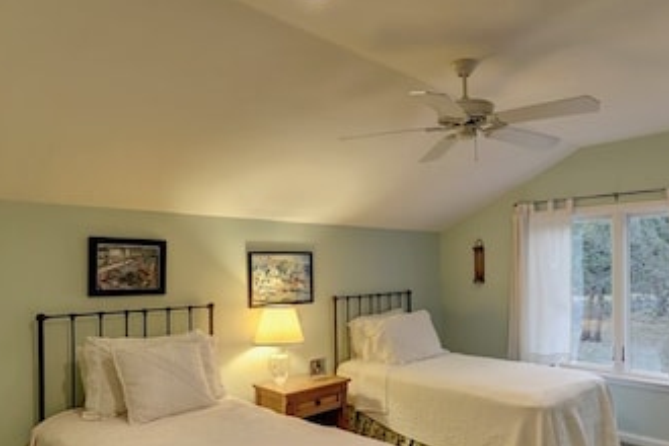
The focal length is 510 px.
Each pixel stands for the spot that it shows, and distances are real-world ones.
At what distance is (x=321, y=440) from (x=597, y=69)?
2371 millimetres

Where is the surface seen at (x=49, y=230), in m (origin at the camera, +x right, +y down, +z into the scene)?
(-1.56, 0.06, 3.15)

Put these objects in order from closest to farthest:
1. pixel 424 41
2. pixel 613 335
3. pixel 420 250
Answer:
pixel 424 41 < pixel 613 335 < pixel 420 250

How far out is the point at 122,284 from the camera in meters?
3.37

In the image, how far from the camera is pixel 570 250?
4325 millimetres

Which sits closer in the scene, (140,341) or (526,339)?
(140,341)

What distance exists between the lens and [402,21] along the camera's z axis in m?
2.22

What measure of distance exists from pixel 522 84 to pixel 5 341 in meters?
3.15

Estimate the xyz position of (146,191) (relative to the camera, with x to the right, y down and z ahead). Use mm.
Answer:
(-1097, -171, 3331)

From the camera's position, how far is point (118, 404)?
9.52 feet

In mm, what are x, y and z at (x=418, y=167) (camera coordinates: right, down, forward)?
(696, -424, 4033)

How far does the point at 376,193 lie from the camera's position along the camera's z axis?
167 inches

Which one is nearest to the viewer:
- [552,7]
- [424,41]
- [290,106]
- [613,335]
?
[552,7]

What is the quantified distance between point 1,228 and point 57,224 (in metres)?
0.26

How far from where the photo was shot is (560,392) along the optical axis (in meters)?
3.06

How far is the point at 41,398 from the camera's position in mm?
3026

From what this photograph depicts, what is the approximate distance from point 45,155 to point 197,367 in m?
1.37

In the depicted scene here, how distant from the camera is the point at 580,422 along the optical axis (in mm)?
3044

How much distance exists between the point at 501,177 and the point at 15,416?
387cm

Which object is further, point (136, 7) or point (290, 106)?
point (290, 106)

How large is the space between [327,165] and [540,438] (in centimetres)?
224

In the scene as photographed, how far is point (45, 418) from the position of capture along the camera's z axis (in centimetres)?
302

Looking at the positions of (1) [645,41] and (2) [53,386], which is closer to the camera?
(1) [645,41]
